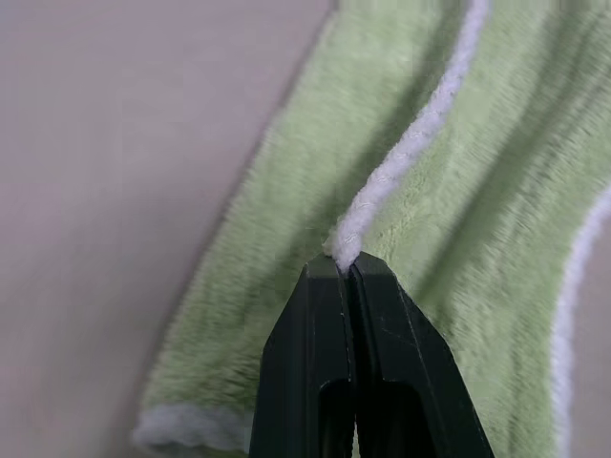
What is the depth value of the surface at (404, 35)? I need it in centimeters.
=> about 16.6 cm
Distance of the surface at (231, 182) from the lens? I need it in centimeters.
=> about 14.1 cm
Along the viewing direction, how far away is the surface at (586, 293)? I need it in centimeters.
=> about 11.3 cm
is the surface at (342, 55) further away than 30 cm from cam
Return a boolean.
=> false
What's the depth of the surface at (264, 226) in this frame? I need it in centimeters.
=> about 12.9 cm
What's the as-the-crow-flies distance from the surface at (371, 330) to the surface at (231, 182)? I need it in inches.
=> about 3.6 in
